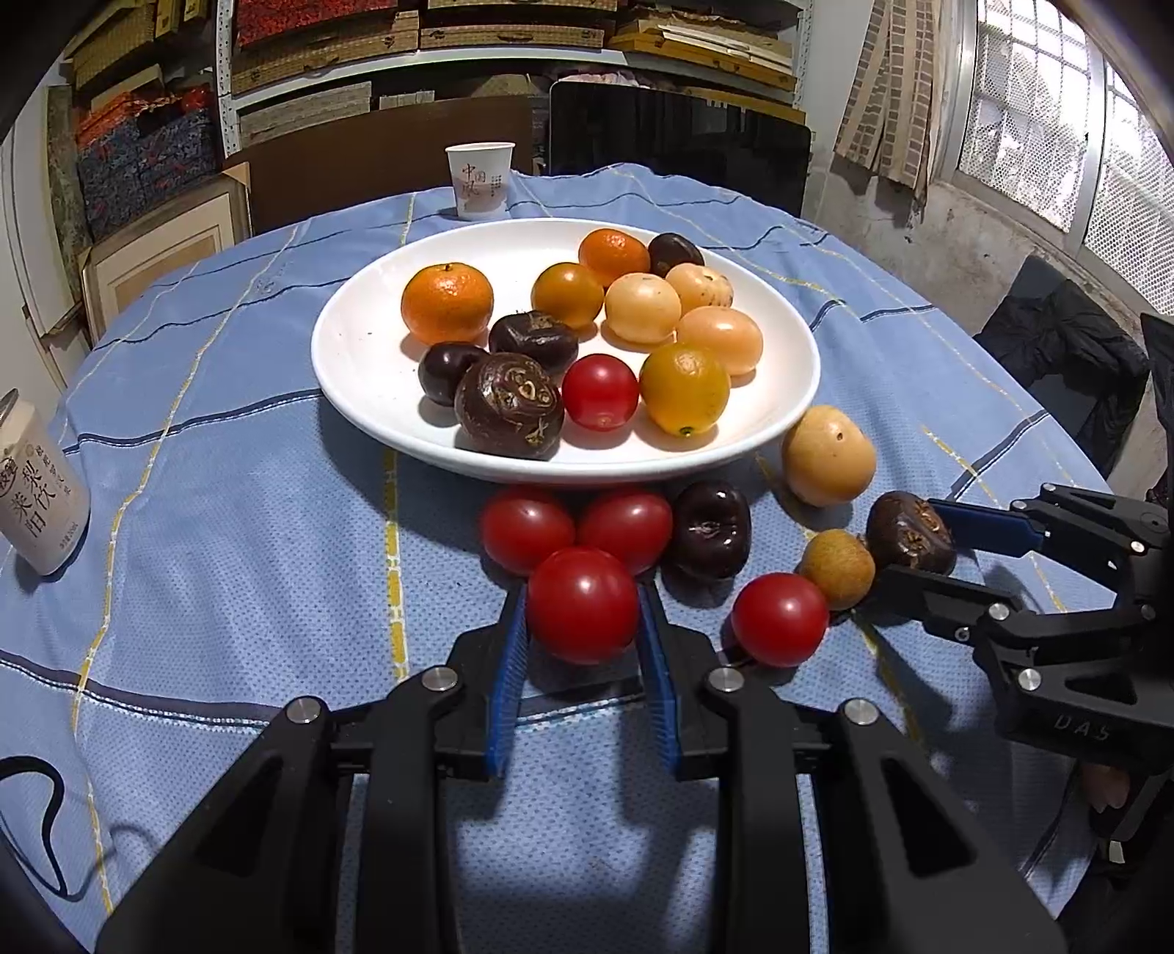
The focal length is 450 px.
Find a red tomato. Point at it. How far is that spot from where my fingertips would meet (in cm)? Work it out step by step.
Where the fingertips would meet: pixel (579, 601), depth ≈ 13.1 cm
Red tomato: pixel (580, 597), depth ≈ 10.5 cm
Forward = object depth - fingertip depth = 10.5 - 13.1 = -2.6 cm
Right of the fingertips ≈ 0.0 cm
Down from the fingertips ≈ -0.8 cm
Distance = √(forward² + right² + down²) = √((-2.6)² + 0.0² + (-0.8)²) = 2.7 cm
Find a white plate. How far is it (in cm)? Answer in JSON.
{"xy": [365, 356], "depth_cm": 20.2}
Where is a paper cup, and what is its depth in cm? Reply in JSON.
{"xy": [478, 166], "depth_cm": 36.4}
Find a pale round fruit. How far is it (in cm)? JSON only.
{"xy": [727, 332], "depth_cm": 20.1}
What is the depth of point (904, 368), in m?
0.265
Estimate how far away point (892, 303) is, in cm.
33.7
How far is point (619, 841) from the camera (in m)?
0.091
